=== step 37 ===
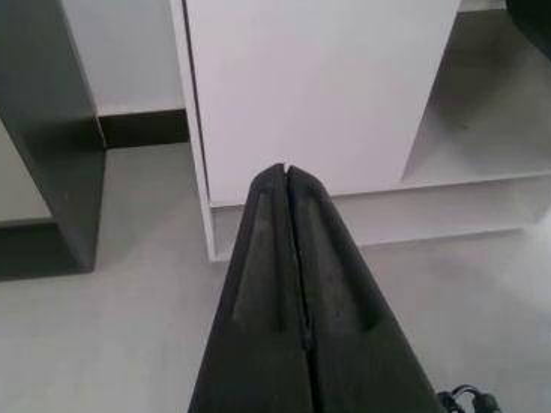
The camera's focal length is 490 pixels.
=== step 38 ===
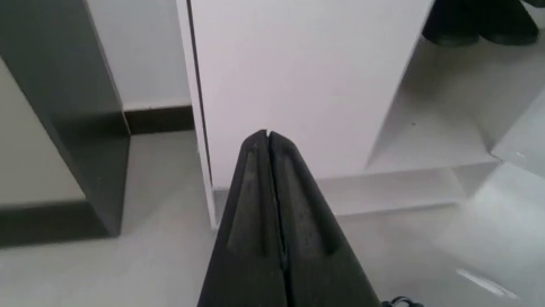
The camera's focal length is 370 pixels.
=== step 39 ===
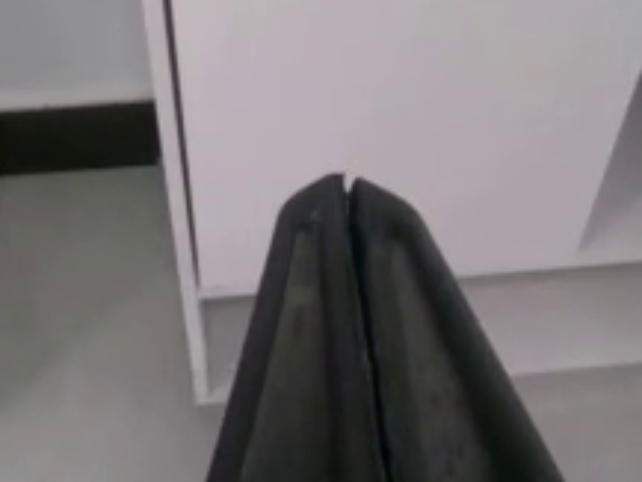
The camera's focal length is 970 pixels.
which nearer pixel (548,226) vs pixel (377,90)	pixel (377,90)
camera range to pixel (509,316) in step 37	27.0 inches
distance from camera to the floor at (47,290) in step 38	22.7 inches
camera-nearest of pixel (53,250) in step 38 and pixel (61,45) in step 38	pixel (61,45) in step 38
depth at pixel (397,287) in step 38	25.1 inches
